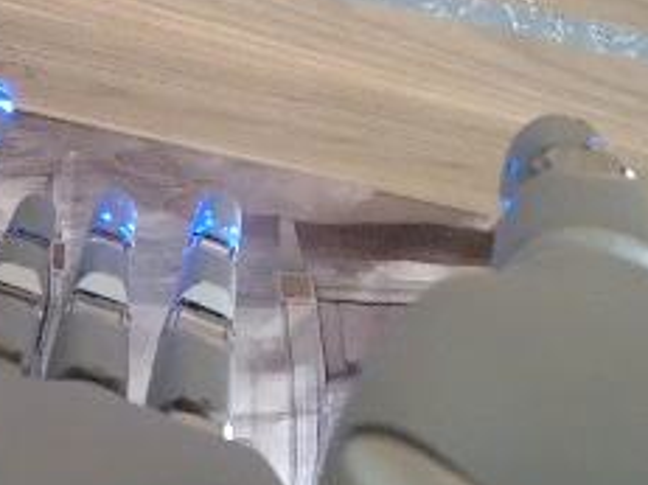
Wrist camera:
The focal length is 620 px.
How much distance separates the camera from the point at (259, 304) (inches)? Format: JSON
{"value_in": 19}

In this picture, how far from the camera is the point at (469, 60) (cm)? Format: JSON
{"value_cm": 34}

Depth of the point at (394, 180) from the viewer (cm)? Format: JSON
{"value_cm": 53}

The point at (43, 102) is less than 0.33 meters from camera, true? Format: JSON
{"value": false}

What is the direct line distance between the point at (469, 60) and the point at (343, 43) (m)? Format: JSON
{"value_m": 0.06}

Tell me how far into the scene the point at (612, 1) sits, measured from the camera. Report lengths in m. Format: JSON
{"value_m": 0.29}

